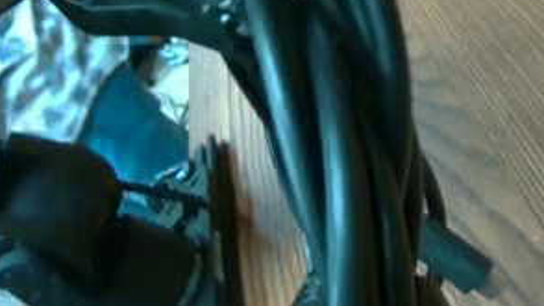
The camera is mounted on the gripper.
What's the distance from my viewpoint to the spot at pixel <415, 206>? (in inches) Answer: 3.2 inches
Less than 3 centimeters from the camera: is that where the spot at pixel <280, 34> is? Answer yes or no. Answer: No
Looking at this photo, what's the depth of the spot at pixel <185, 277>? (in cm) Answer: 42.7 centimeters
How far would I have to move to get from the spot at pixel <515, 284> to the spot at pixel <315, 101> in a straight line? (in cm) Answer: 22.1 centimeters
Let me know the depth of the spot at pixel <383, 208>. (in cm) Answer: 7.6 centimeters
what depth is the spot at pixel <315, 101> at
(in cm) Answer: 7.9 centimeters
